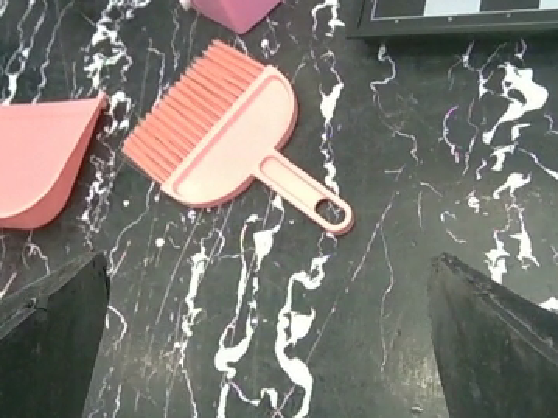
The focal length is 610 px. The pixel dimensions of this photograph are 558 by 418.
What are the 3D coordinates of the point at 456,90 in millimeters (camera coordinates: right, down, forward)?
(115, -76, 393)

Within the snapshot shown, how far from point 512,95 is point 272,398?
0.235m

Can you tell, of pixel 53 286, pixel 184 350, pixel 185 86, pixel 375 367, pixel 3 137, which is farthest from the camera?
pixel 3 137

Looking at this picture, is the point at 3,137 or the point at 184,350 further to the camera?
the point at 3,137

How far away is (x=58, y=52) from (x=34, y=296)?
1.666 ft

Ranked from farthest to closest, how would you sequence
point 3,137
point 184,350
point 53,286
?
1. point 3,137
2. point 184,350
3. point 53,286

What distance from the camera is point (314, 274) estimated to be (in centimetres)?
37.9

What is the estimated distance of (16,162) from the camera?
0.521 meters

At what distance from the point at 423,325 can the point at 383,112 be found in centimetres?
14.5

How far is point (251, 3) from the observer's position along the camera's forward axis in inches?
18.40

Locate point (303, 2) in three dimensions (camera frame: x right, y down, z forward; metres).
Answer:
(0.019, -0.162, 0.474)

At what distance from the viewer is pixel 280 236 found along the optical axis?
15.67 inches

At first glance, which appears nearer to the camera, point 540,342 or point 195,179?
point 540,342

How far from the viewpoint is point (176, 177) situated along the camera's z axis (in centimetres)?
43.8

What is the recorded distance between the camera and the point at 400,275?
0.359 metres

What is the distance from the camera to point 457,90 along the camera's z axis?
39.3cm

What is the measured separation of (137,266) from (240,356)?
0.350ft

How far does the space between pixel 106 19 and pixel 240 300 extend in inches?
12.45

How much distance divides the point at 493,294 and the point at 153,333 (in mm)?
322

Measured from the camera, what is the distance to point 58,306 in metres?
0.116

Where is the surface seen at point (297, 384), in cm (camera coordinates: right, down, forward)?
(1.1, 10.1, 35.6)

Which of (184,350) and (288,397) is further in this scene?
(184,350)

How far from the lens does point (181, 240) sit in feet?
1.401
